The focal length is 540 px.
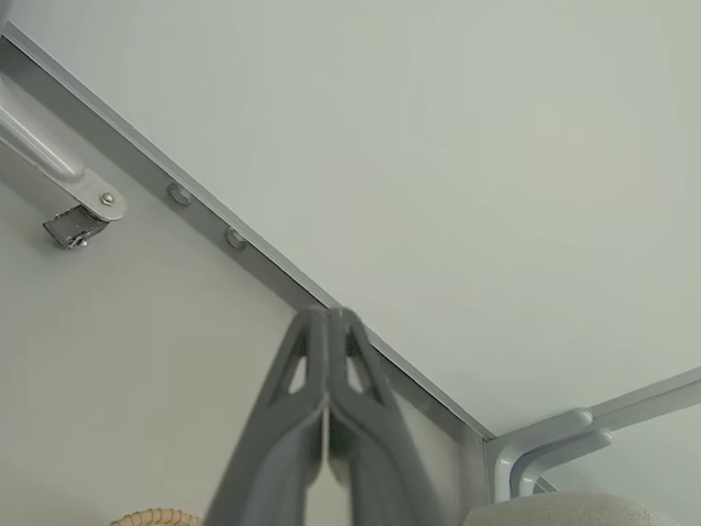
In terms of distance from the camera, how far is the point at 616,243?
26.00 inches

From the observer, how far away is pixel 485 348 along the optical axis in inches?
31.24

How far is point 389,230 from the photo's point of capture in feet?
2.249

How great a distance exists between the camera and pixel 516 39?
1.741 feet

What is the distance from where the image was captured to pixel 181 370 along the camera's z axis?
1.990 ft

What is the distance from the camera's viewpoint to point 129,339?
0.574 meters

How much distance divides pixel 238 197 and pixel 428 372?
402 millimetres

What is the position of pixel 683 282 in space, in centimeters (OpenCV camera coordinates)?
(41.0, 2.4, 68.5)

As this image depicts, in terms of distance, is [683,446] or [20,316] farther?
[683,446]

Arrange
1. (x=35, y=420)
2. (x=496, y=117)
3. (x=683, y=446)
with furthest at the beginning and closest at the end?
1. (x=683, y=446)
2. (x=496, y=117)
3. (x=35, y=420)

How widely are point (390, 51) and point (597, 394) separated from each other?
0.600 metres

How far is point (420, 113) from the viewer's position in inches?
23.14

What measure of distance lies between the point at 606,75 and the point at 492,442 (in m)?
0.621

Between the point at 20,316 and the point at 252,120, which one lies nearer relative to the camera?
the point at 20,316

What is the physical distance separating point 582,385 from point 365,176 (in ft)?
1.552

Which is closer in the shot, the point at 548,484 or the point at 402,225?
the point at 402,225

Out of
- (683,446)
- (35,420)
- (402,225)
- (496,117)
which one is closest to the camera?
(35,420)

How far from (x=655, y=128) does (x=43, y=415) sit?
2.170ft

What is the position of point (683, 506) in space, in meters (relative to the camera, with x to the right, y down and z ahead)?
(0.613, 0.448, 0.989)

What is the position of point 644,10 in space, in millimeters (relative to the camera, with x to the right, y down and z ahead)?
(261, -225, 502)

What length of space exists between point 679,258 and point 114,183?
70.1cm

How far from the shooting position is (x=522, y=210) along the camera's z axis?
2.122ft

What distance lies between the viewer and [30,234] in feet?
1.801
